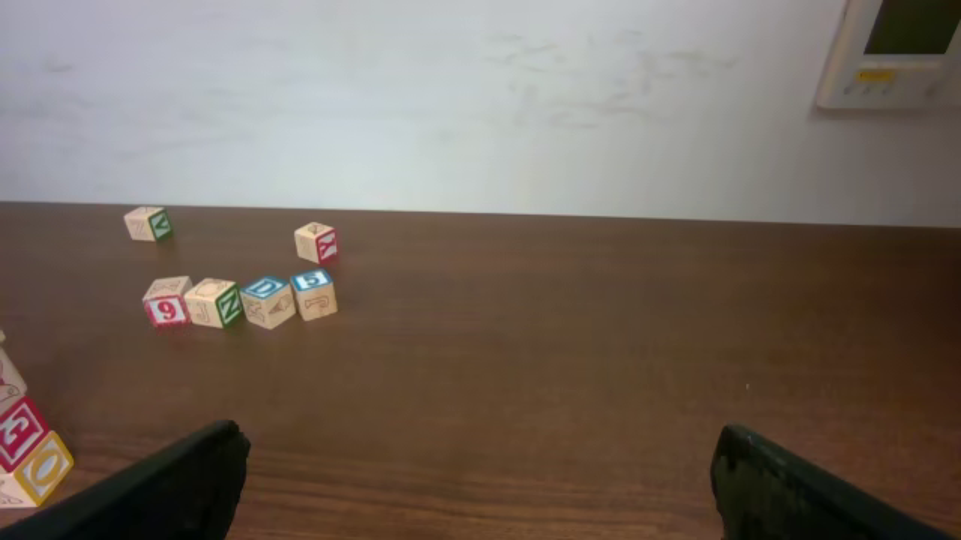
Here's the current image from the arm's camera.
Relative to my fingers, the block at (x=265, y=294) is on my left.
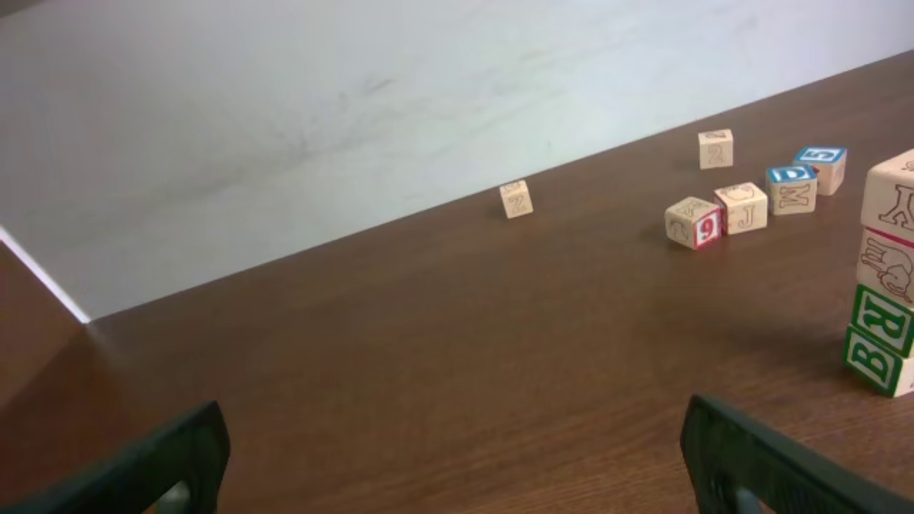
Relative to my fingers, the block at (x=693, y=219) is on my right.
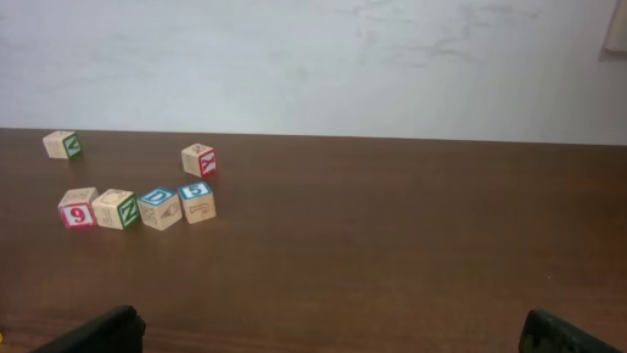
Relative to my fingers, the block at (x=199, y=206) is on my left.
